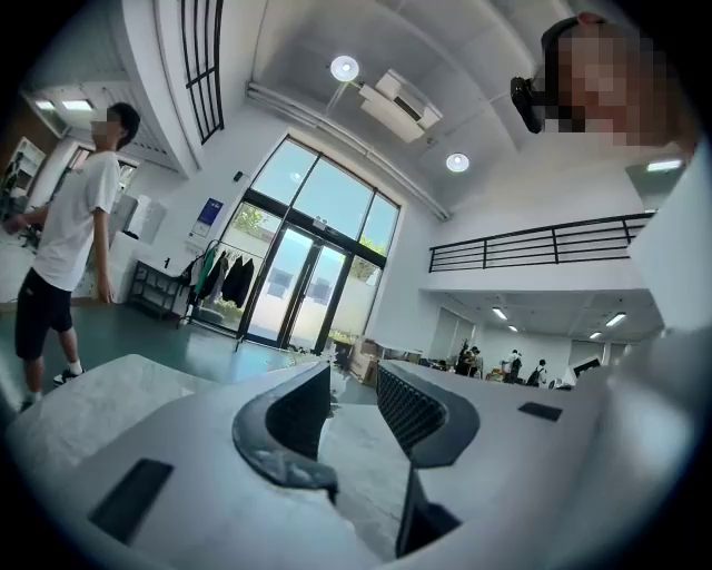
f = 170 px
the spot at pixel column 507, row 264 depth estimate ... 2.89 m.
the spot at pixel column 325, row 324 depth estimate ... 3.59 m.
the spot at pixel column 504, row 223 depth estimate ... 3.10 m.
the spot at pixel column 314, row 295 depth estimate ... 3.51 m.
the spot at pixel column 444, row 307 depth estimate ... 5.18 m.
